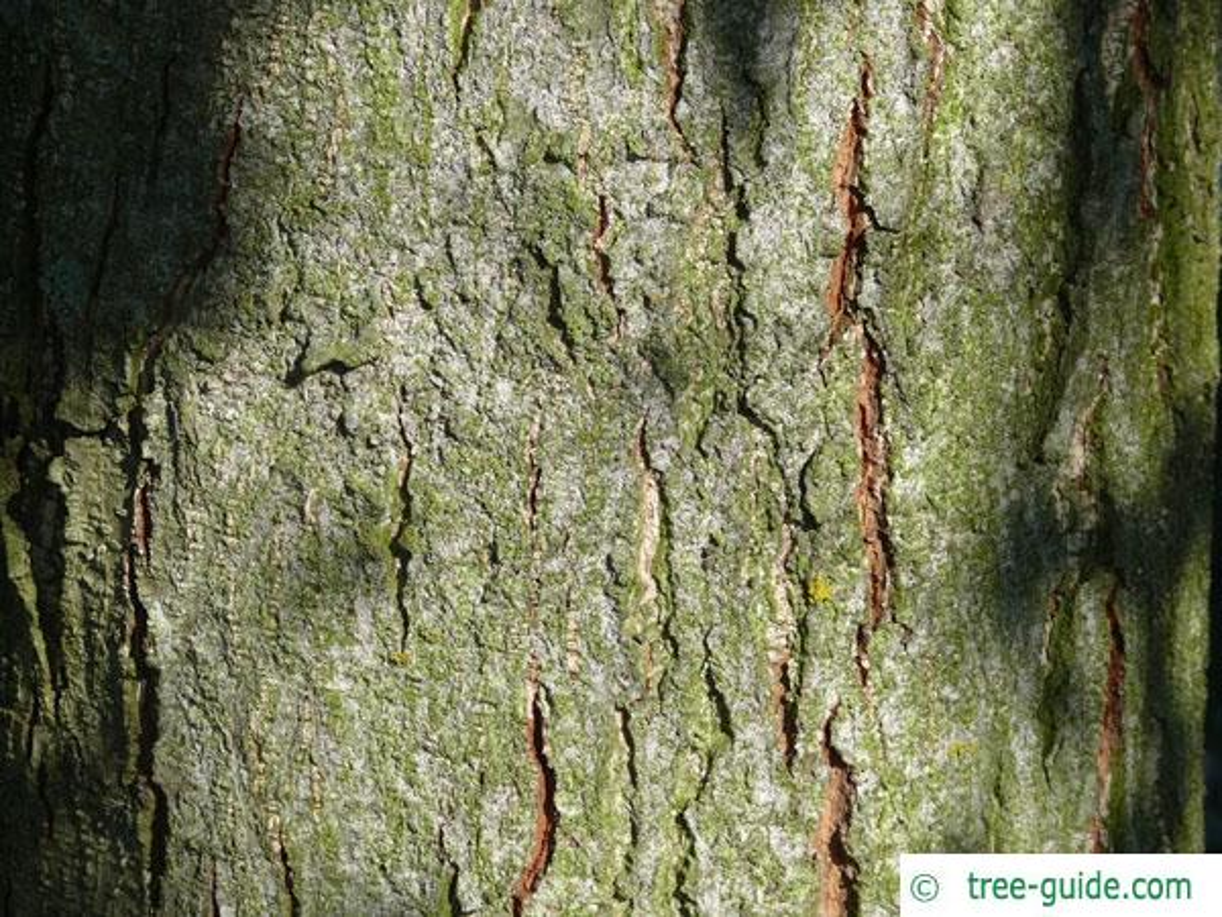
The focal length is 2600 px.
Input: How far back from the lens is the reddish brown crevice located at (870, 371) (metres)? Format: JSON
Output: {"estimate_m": 0.822}
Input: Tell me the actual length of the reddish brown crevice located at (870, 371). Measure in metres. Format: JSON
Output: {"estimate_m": 0.195}
